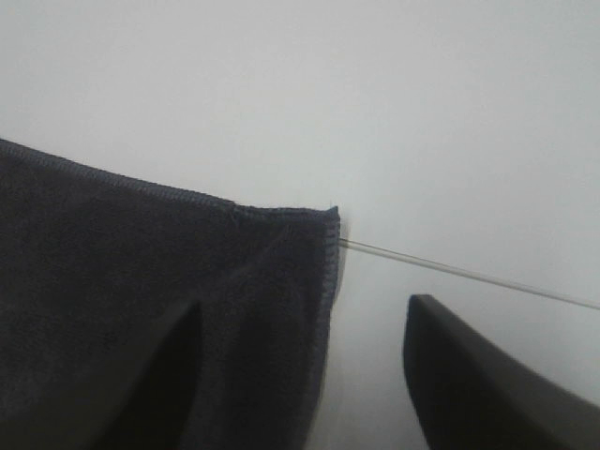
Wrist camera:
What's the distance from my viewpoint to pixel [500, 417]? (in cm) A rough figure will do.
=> 7 cm
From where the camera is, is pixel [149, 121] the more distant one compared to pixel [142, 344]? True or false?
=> True
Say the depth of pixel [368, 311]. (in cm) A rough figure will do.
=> 18 cm
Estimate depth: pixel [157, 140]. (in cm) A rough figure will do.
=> 22 cm
